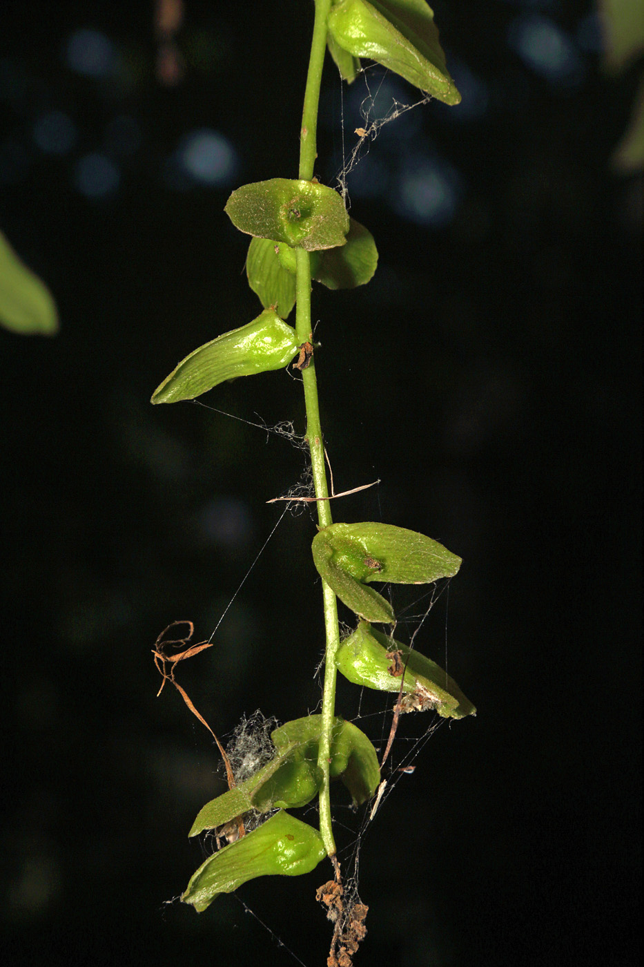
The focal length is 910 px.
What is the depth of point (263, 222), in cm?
12.1
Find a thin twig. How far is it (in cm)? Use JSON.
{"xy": [324, 498], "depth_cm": 12.4}
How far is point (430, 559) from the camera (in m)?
0.121
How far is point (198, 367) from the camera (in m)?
0.124
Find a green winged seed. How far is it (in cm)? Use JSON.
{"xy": [297, 771], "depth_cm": 12.2}
